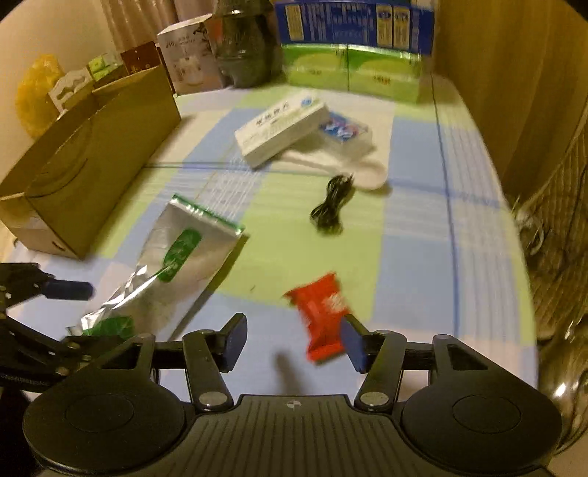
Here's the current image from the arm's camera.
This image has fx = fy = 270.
**Seen from the camera, which is farther off, the spot at column 351, row 58 or the spot at column 215, row 278?**
spot at column 351, row 58

**Check the photo: how much farther is the spot at column 377, row 117 than the spot at column 236, row 291? Give it in mm. Digits only.**
145

**What's the depth to the spot at column 365, row 287? Give it in mm. Digits only.**
230

**Depth estimate for the spot at column 82, row 261, please. Give it in mm. Digits only.**
287

